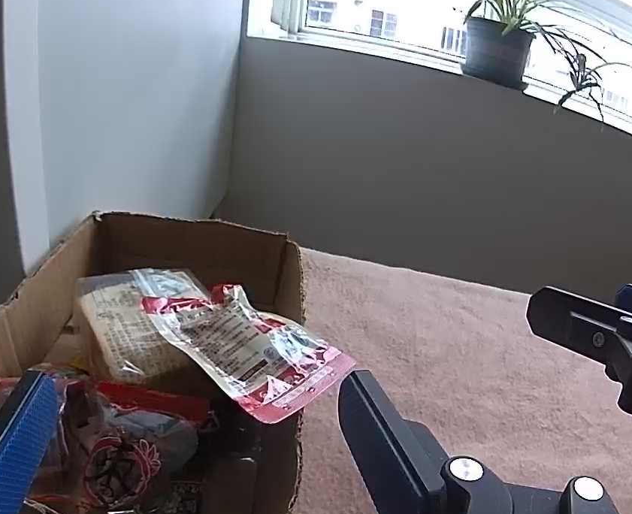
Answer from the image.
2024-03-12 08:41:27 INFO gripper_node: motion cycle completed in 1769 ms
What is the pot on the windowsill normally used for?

Holding a growing plant

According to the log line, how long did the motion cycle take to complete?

1769 ms

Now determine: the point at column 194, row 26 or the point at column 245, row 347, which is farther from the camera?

The point at column 194, row 26 lies farther out.

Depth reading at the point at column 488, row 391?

Roughly 13.4 inches from the viewpoint.

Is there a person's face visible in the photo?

No

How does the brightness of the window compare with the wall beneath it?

The window is very bright, while the wall beneath it looks dim and grey.

